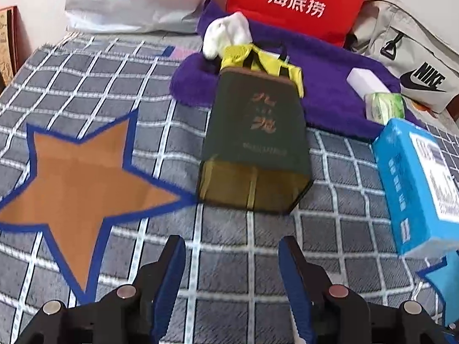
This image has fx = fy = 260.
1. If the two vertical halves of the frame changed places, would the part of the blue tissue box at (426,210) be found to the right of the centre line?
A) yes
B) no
B
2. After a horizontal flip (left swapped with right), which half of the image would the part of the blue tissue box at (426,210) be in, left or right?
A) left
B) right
A
